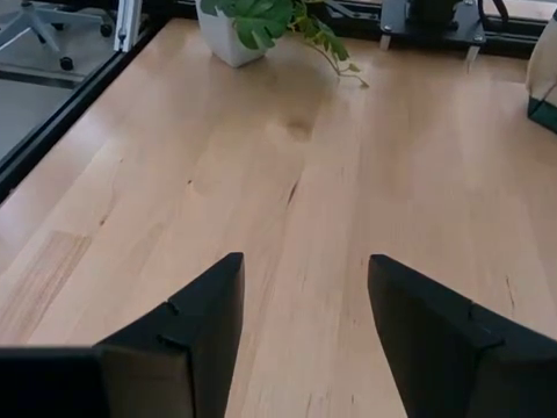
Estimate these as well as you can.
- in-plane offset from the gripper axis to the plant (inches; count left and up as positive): +0.8, +3.8
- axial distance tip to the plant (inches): 11.2
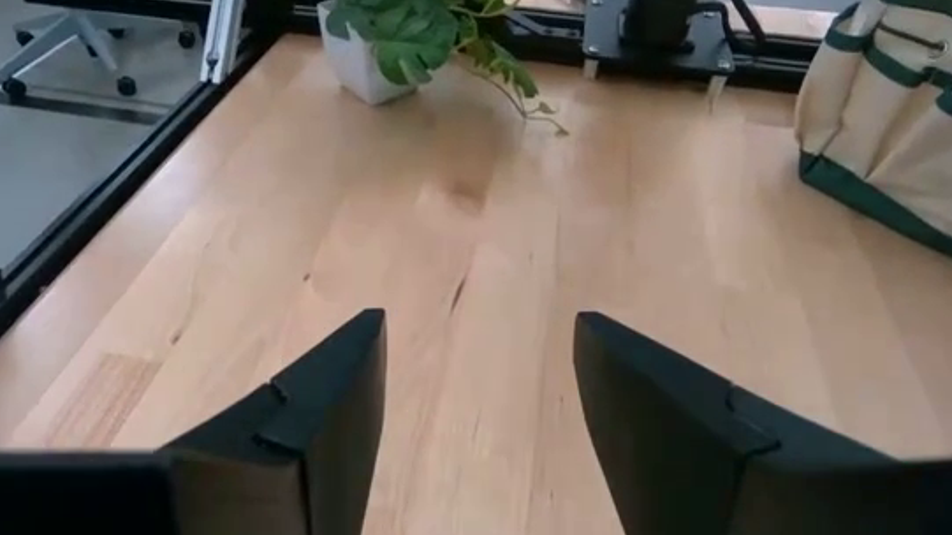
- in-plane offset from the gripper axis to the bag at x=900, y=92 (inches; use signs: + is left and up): -10.2, +0.8
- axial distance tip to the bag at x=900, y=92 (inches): 9.5
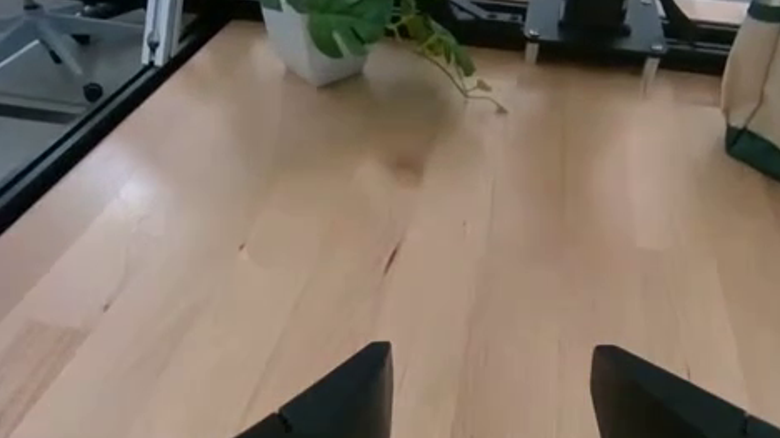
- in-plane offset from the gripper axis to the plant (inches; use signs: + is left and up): +3.0, +3.8
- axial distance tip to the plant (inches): 11.3
